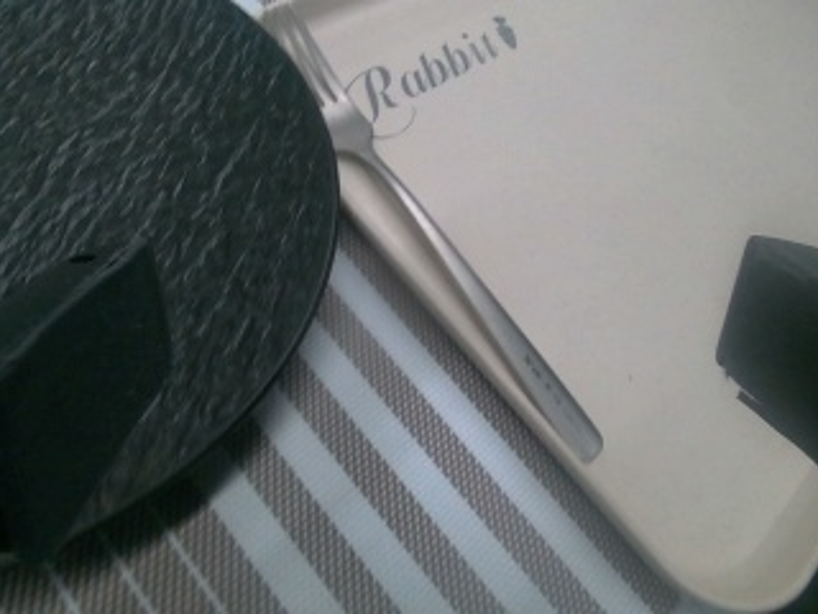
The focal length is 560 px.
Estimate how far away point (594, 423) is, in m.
0.183
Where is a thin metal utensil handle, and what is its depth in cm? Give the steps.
Pixel: (543, 387)
Endpoints: (359, 151), (594, 454)
Size in the image = √((594 − 359)² + (454 − 151)²) = 383 px
Actual size ≈ 13.2 cm
Distance from the camera = focal length × actual size / size in the image = 560 × 13.2 / 383 = 19.3 cm
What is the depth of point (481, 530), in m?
0.162
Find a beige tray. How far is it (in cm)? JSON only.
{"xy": [630, 136], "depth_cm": 24.2}
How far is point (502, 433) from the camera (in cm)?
17.6
